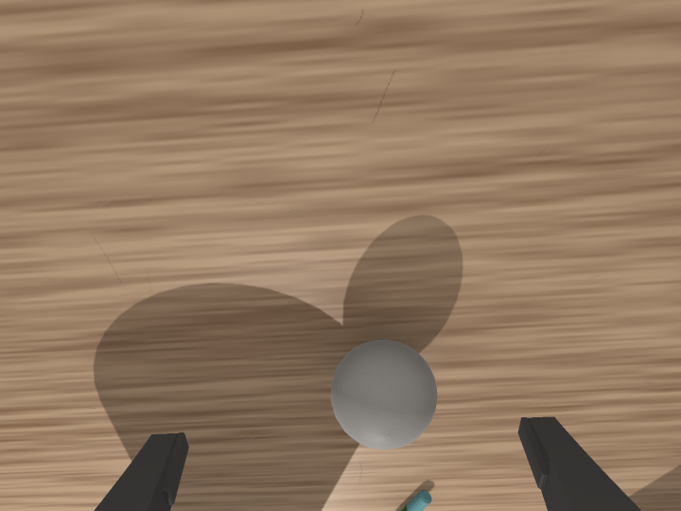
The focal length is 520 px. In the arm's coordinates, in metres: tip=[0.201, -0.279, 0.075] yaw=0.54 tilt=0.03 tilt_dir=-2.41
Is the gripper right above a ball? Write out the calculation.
Ball: pixel (384, 394)
Where the gripper would land: (350, 288)
Error right in the picture ≈ 0.011 m
Error up in the picture ≈ -0.019 m
Picture right, in the arm's axes = (cos(yaw), sin(yaw)) = (cos(0.54), sin(0.54)) = (0.858, 0.514)
Picture up, in the arm's axes = (-sin(yaw), cos(yaw)) = (-0.514, 0.858)
Move = error right * picture right + error up * picture up = 0.011 * (0.858, 0.514) + (-0.019) * (-0.514, 0.858) = (0.019, -0.011) m
New position = tip + move = (0.201, -0.279) + (0.019, -0.011) = (0.220, -0.290) m
Distance to move = sqrt(0.019^2 + (-0.011)^2) = 0.022 m
Lined up (within 0.02 m)? 0.022 >= 0.02, so no
